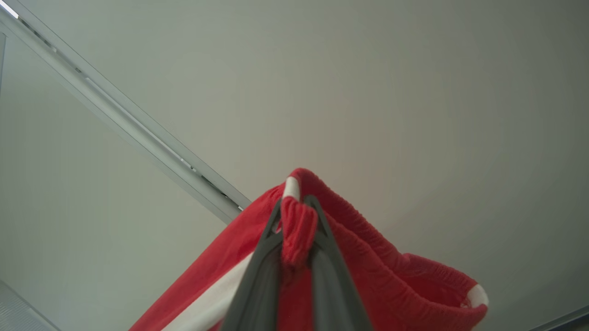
Question: checking depth order, pixel (94, 181) or pixel (486, 259) nearer the camera?
Answer: Looks like pixel (486, 259).

Question: Estimate how far from the lens pixel (467, 89) is. Give it in m.
Answer: Somewhere near 0.288 m.

Question: Given pixel (548, 119) and pixel (160, 168), return the one farther from the camera.
Answer: It's pixel (160, 168).

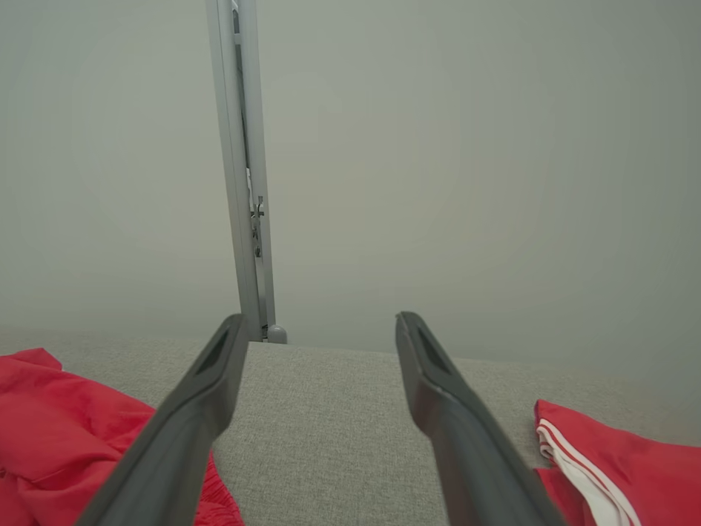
Question: checking depth order, pixel (684, 221) or pixel (174, 228) nearer the camera?
Answer: Looks like pixel (684, 221).

Question: Estimate how far from the lens pixel (386, 466) is. Give it in m.
Answer: Somewhere near 0.255 m.

Question: Given pixel (66, 208) and pixel (626, 30), return the one farther from the camera.
Answer: It's pixel (66, 208).

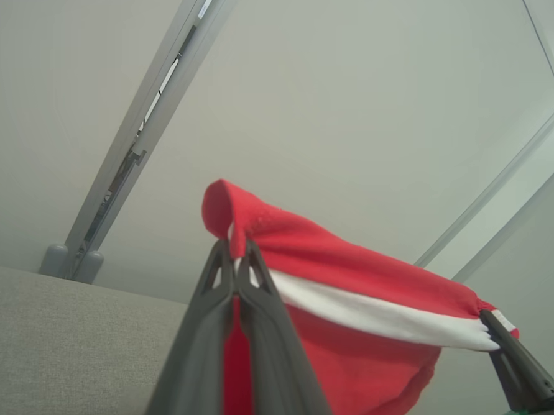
Question: checking depth order, pixel (158, 20) or pixel (491, 228) nearer the camera?
Answer: Looks like pixel (158, 20).

Question: Estimate how far from the lens pixel (484, 59) is. Give it in m.
Answer: Somewhere near 0.826 m.

Question: Given pixel (533, 161) and pixel (407, 30), return the one farther from the camera.
Answer: It's pixel (533, 161).

